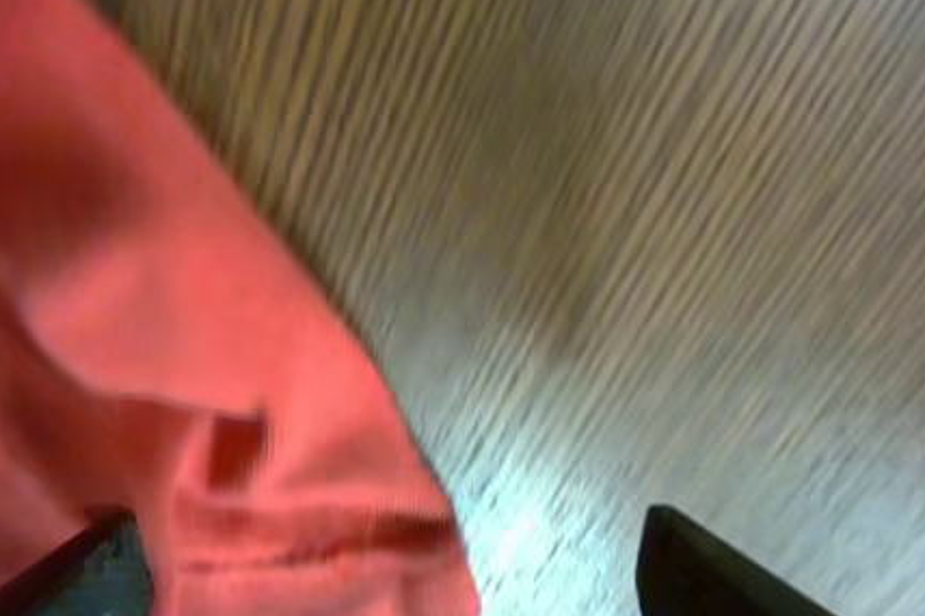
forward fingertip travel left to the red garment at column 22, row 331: 13 millimeters
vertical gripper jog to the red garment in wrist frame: 26 millimeters up
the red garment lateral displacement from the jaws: 50 millimeters to the left
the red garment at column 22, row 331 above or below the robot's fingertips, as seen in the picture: above
